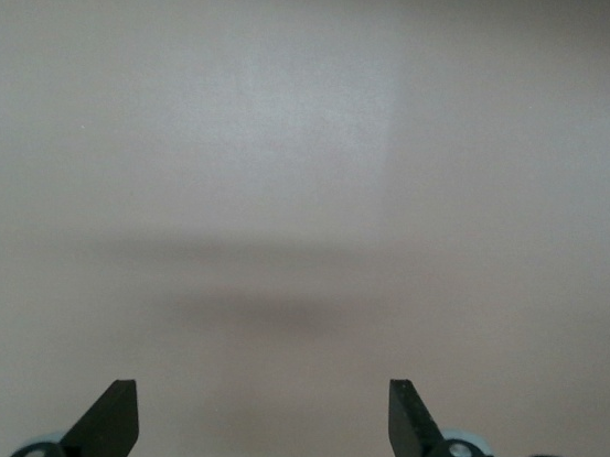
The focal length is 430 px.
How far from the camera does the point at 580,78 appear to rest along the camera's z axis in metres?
0.56

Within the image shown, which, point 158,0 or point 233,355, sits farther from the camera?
point 233,355

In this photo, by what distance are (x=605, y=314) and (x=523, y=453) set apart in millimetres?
233

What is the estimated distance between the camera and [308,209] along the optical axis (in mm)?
554

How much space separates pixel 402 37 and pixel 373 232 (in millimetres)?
247

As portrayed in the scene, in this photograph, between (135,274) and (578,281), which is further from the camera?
(578,281)

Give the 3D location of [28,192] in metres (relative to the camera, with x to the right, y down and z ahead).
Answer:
(-0.347, -0.046, 0.521)

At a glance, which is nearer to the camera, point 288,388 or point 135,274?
point 135,274

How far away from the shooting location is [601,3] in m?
0.55

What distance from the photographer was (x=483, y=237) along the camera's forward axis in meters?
0.58

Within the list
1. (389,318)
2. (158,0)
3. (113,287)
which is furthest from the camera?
(389,318)

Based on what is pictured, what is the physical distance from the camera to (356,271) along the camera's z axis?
0.57 meters

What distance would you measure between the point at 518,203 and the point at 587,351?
243 mm

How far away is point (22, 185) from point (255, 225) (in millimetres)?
295

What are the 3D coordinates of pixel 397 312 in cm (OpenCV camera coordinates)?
(12.5, 11.4, 58.3)

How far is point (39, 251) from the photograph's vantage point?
532 millimetres

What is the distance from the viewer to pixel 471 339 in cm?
59.8

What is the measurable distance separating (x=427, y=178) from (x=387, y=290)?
15.6 centimetres

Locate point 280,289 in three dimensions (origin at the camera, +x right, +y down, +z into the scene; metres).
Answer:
(-0.032, 0.080, 0.565)

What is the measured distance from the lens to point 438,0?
53.0 centimetres

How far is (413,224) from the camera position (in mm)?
568

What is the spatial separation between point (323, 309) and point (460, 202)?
0.23 metres

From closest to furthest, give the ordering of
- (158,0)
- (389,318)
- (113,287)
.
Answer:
1. (158,0)
2. (113,287)
3. (389,318)
